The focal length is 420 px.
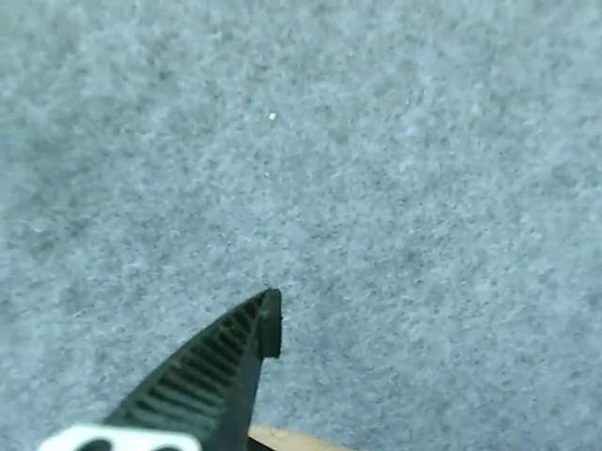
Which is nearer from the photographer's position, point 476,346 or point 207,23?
point 207,23

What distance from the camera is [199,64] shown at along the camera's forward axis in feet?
0.419

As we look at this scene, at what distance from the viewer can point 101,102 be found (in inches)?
5.03

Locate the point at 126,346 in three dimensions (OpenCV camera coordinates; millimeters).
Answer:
(-63, 41, 145)

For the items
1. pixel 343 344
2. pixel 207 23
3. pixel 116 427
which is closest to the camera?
pixel 116 427

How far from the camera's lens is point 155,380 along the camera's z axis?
0.288 feet

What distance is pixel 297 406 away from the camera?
15.4 cm

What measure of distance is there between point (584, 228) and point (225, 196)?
125mm

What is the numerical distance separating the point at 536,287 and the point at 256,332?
0.338 feet

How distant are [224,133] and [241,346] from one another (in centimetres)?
6.6

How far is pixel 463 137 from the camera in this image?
13.9 cm

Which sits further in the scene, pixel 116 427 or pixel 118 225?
pixel 118 225

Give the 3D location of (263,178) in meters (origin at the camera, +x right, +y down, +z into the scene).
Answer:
(-0.015, -0.015, 0.136)

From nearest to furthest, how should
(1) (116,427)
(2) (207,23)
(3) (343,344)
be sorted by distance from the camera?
(1) (116,427)
(2) (207,23)
(3) (343,344)

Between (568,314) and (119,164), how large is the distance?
0.163 m

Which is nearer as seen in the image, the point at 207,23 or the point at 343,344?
the point at 207,23

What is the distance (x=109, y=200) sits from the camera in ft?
0.441

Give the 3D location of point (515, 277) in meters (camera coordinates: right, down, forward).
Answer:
(0.072, 0.018, 0.150)

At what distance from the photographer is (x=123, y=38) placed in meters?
0.125

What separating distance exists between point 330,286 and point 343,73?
0.069 meters

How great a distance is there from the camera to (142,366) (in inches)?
5.79

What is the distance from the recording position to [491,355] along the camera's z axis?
156 millimetres

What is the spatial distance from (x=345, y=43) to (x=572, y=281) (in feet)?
0.376
